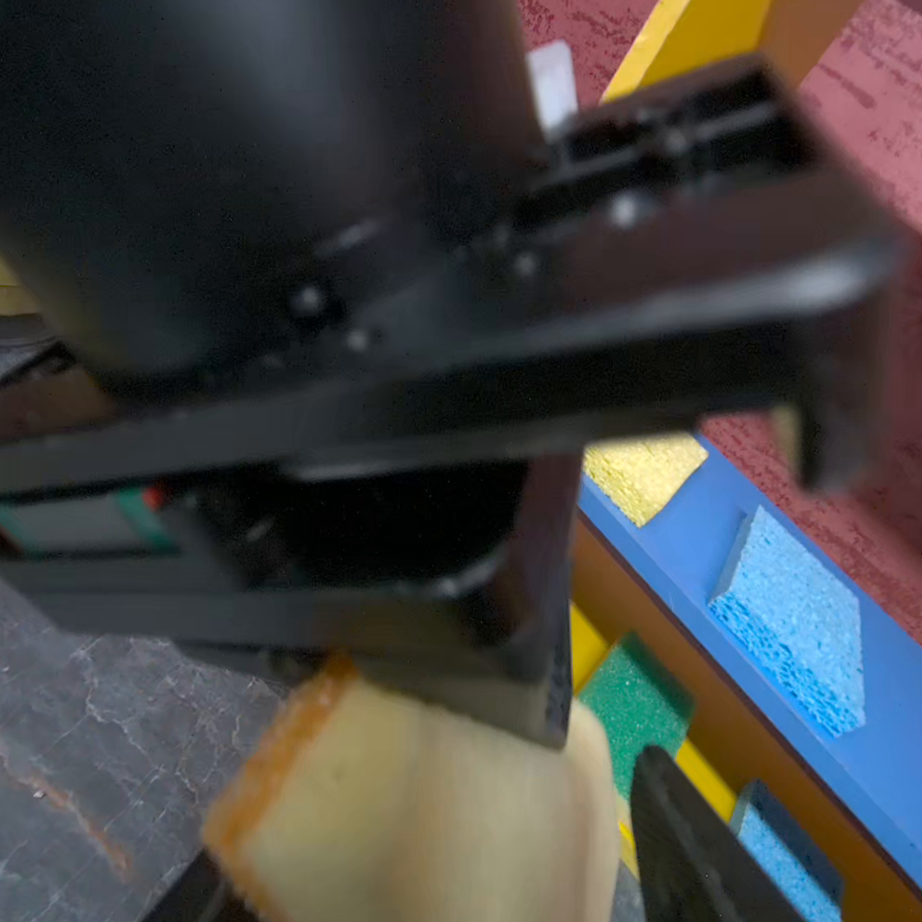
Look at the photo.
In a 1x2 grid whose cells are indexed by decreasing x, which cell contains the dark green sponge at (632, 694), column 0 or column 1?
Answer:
column 0
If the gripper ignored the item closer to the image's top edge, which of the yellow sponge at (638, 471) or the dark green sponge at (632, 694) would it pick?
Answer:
the dark green sponge
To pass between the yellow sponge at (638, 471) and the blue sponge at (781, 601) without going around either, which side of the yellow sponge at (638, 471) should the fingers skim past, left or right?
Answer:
right
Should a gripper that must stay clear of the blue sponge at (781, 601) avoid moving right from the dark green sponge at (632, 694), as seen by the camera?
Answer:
yes
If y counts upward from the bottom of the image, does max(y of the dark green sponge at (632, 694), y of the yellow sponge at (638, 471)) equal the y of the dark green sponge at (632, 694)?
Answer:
no
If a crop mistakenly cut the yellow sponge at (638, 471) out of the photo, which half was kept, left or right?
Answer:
left
